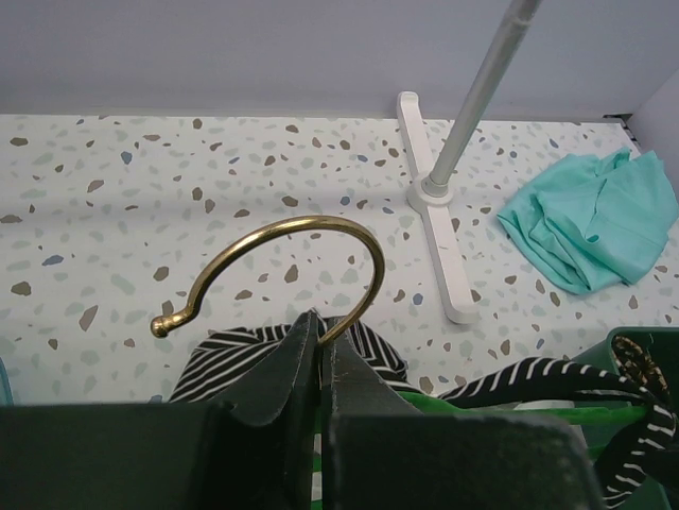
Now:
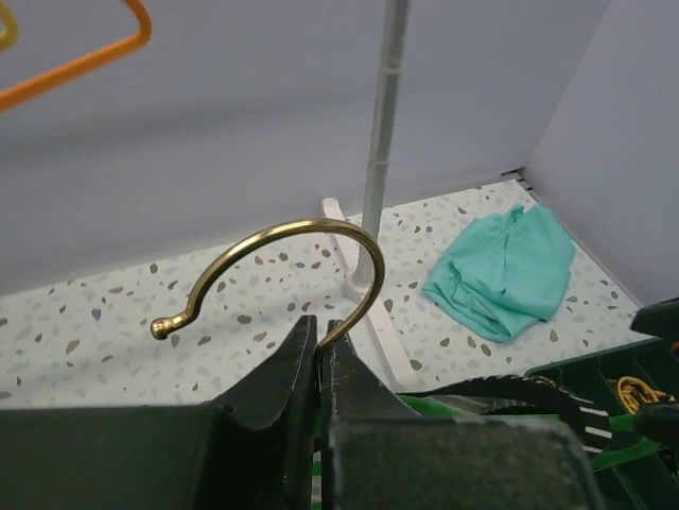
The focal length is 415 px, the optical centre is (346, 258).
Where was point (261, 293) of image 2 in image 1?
[314, 178]
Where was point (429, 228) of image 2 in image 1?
[513, 154]
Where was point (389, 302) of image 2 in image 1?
[456, 221]
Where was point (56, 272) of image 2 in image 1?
[88, 103]
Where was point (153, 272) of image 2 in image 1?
[196, 128]
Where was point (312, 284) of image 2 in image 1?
[372, 181]
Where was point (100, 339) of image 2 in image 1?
[126, 185]
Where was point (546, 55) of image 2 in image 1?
out of view
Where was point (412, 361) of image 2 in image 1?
[472, 290]
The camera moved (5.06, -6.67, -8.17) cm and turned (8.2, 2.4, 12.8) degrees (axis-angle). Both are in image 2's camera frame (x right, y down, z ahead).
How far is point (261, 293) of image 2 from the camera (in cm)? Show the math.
Same point in image 1: (314, 178)
Lens distortion: small
With the camera's turn undone = (314, 178) rotated by (-8.2, -2.4, -12.8) degrees = (287, 248)
Shift in y = 248 - 293 = -45 px
Pixels from centre = 248 - 258 = -10 px
Depth = (focal length * move down - pixels from centre * move ahead) / shift = (415 * (-6.67) - (-10) * (-8.17)) / (-45) = (-2768.05 - 81.7) / (-45) = -2849.75 / (-45) = 63.3 cm
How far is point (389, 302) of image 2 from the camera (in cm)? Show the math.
Same point in image 1: (456, 221)
Lens distortion: small
With the camera's turn undone = (456, 221) rotated by (-8.2, -2.4, -12.8) degrees = (433, 259)
Shift in x = 433 - 389 = 44 px
Pixels from centre = 433 - 346 = 87 px
Depth = (focal length * move right - pixels from centre * move ahead) / shift = (415 * 5.06 - 87 * (-8.17)) / 44 = (2099.9 - (-710.79)) / 44 = 2810.69 / 44 = 63.9 cm
